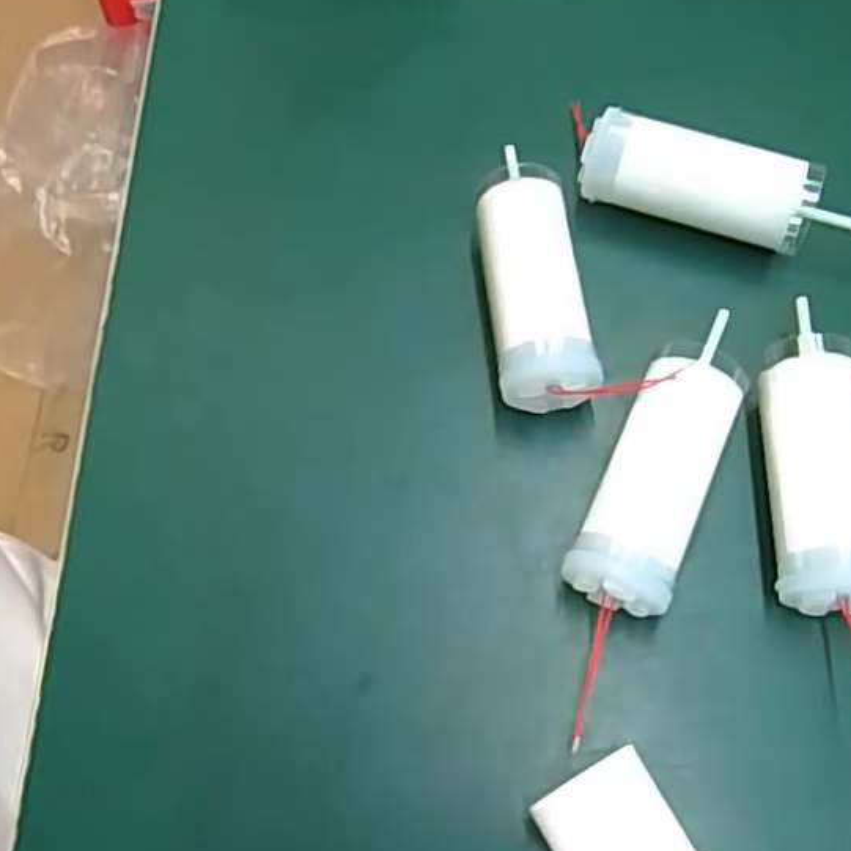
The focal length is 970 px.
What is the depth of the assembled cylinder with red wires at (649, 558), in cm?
18.7
